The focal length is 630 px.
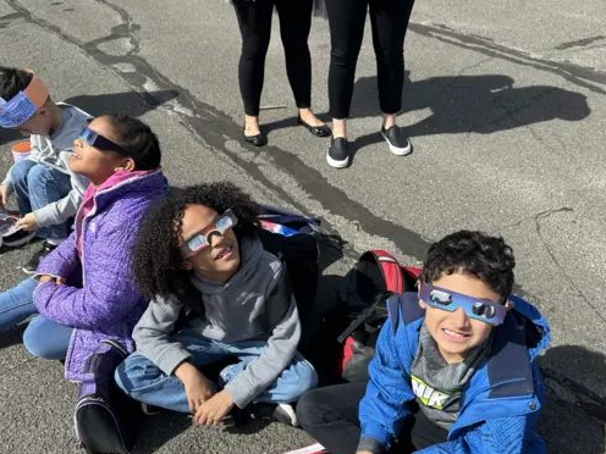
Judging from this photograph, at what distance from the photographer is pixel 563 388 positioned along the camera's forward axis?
2.47m

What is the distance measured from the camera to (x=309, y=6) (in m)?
3.90

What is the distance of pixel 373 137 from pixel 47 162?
85.1 inches

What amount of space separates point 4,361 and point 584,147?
361cm

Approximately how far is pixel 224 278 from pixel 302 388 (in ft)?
1.67

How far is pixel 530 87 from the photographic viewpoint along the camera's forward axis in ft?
15.9

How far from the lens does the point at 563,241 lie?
3281 mm

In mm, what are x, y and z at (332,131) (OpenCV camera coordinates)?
(201, -644, 4247)

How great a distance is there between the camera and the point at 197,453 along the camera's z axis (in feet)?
7.67

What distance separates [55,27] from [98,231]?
5179 millimetres

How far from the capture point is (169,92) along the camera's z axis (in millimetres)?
5243

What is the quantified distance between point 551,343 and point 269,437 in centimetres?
127

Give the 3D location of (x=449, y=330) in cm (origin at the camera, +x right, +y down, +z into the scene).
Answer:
(44, 31, 186)

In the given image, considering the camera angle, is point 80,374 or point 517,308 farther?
point 80,374

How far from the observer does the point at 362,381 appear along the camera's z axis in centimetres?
238

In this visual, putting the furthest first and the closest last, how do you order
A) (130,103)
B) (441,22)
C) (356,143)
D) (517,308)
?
(441,22) → (130,103) → (356,143) → (517,308)

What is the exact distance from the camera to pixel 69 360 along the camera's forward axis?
2502 mm

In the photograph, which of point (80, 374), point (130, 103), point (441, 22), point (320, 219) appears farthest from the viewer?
point (441, 22)

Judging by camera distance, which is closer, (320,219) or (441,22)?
(320,219)

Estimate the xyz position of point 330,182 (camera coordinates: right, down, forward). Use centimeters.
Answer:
(17, -28, 392)

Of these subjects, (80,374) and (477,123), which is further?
(477,123)

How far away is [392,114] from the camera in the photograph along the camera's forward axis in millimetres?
4149

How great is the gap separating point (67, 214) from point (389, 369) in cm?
185
